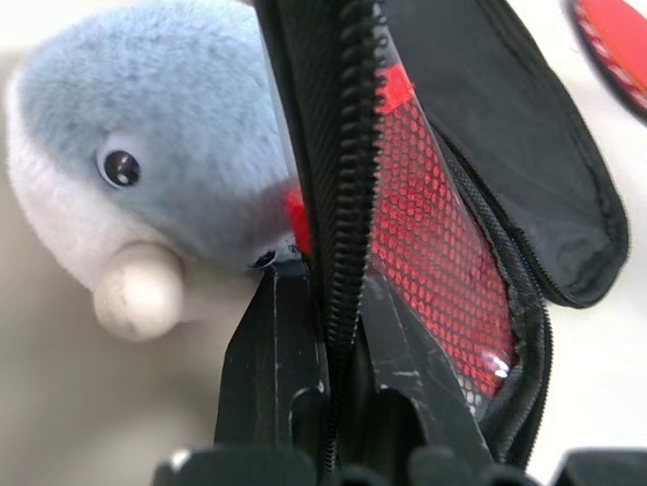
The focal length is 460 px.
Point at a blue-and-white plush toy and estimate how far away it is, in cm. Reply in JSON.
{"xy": [148, 172], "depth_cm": 9.0}
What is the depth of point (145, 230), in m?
0.09
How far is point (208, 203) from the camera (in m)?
0.09
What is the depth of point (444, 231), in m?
0.12
